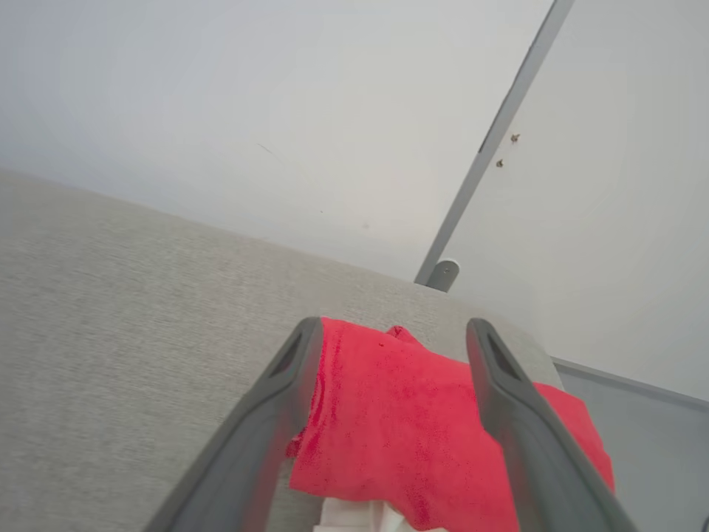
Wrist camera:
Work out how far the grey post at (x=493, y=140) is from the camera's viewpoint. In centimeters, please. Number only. 46
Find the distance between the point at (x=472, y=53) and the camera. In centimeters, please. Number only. 39
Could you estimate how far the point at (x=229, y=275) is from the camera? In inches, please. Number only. 13
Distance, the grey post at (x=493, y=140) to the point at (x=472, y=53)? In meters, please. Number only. 0.11
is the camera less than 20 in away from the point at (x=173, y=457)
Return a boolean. True
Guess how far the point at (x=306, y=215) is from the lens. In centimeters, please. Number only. 54
